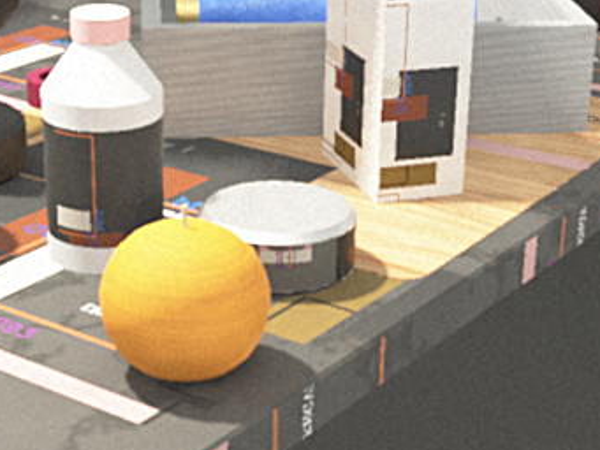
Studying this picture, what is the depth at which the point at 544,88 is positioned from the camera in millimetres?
1039

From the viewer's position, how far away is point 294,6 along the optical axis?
1182 millimetres

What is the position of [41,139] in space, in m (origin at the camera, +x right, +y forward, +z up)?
(-0.172, 1.018, 0.057)

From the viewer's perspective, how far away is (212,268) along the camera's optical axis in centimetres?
67.2

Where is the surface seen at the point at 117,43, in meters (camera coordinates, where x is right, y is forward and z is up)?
(-0.095, 0.793, 0.094)

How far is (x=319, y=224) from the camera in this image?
2.609 ft

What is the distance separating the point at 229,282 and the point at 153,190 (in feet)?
0.515

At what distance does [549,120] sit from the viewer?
104.8 cm

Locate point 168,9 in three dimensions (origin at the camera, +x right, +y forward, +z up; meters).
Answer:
(-0.115, 1.338, 0.188)

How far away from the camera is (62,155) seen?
2.616 ft

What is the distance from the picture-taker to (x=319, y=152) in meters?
1.006

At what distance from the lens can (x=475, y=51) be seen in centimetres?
102.5

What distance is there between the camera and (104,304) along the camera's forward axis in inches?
27.04
